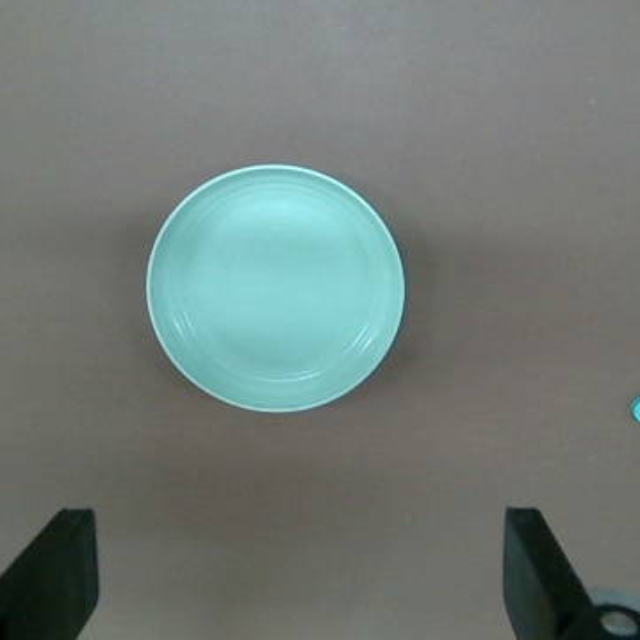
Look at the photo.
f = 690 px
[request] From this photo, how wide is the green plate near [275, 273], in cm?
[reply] 19.6 cm
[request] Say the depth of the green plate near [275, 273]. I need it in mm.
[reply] 549 mm
